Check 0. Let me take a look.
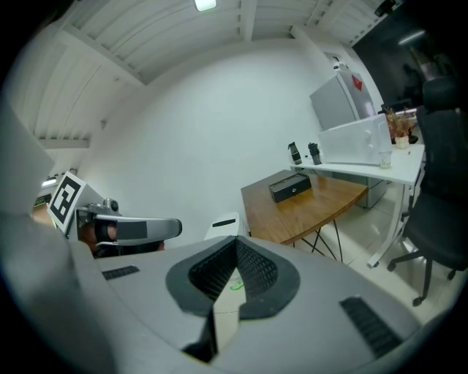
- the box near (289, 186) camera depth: 0.60 m
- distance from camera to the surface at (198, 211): 1.36 m
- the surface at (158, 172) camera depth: 1.27 m
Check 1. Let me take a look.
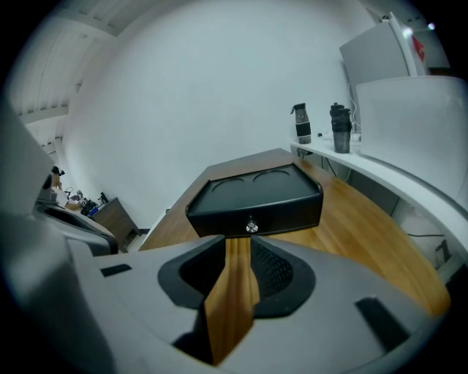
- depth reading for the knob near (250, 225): 0.17 m
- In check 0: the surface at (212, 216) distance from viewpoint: 1.37 m
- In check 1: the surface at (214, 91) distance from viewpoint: 0.62 m
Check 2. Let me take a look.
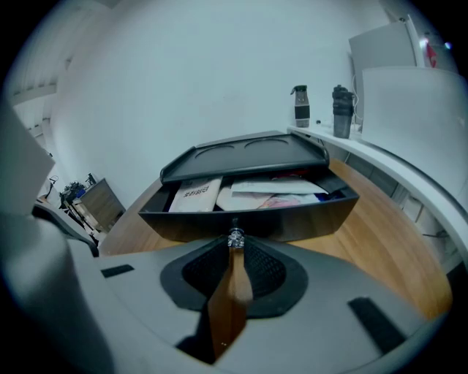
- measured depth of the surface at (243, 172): 0.14 m
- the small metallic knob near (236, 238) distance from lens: 0.10 m
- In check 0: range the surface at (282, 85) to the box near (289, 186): 1.38 m
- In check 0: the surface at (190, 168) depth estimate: 1.26 m
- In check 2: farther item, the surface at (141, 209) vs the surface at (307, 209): the surface at (141, 209)
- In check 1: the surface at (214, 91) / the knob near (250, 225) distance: 0.85 m
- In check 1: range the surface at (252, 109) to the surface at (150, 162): 0.99 m
